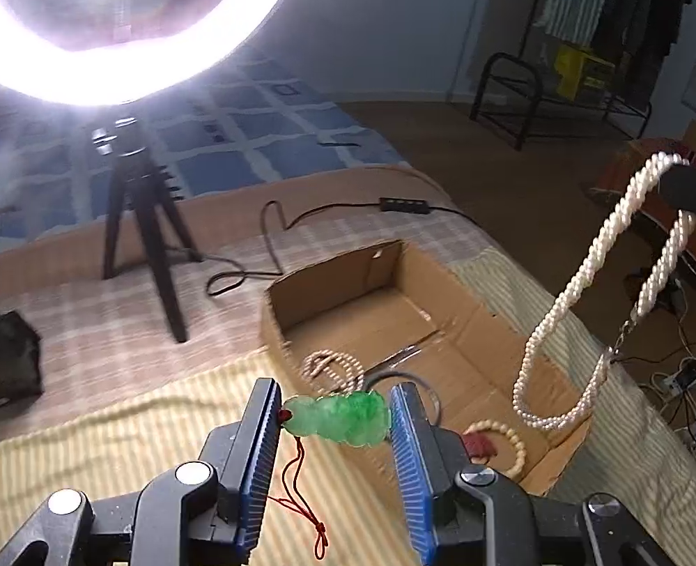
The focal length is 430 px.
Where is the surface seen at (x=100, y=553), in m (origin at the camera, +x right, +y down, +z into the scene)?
(-0.046, 0.051, 0.059)

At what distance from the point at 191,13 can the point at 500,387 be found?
16.09 inches

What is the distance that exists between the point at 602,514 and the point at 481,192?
4.806ft

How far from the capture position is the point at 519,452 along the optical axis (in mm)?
332

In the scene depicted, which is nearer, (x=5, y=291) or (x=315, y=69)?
(x=5, y=291)

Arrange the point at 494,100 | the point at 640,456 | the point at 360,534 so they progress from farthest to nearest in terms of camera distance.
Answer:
the point at 494,100 > the point at 640,456 > the point at 360,534

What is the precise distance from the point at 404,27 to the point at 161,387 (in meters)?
1.909

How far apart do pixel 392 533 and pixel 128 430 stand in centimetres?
22.0

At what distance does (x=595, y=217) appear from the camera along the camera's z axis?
4.771ft

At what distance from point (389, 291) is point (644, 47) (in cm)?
243.6

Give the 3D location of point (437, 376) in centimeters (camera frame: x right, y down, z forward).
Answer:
(8.3, 8.6, 38.7)

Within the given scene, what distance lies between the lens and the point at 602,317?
3.360 feet

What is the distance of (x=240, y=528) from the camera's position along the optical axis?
68 mm

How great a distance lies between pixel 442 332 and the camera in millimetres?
426

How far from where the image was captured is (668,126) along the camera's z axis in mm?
2305

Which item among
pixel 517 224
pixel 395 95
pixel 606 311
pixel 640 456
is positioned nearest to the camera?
pixel 640 456

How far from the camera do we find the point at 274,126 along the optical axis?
785 millimetres

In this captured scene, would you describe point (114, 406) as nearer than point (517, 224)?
Yes

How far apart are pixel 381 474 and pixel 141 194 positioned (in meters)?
0.282

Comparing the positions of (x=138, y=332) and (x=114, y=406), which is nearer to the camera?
(x=114, y=406)

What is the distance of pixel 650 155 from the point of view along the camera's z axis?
4.397 feet

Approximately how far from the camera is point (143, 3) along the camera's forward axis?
0.223m

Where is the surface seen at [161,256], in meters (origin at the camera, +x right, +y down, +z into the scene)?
(-0.163, -0.023, 0.352)
